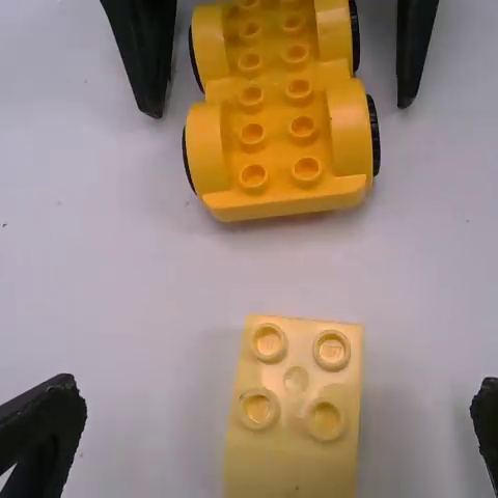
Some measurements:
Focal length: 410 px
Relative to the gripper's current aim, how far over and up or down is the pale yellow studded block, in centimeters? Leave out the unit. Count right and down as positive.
(0.4, 0.7)
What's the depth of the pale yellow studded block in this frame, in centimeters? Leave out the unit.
9.8
